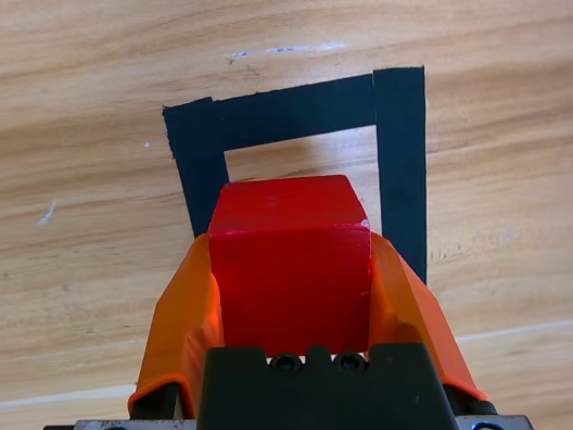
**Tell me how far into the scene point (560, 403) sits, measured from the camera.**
23.5 cm.

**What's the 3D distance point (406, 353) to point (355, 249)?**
My estimate is 3.7 cm.

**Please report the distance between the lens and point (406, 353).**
Close to 8.1 cm.

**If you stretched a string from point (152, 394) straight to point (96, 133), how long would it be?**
11.8 cm or so.

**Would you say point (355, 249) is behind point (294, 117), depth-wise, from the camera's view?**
no

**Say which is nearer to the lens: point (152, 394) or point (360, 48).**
Point (152, 394), it seems.

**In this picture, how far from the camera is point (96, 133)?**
It's 16.6 cm away.

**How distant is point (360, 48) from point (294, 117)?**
My estimate is 3.6 cm.

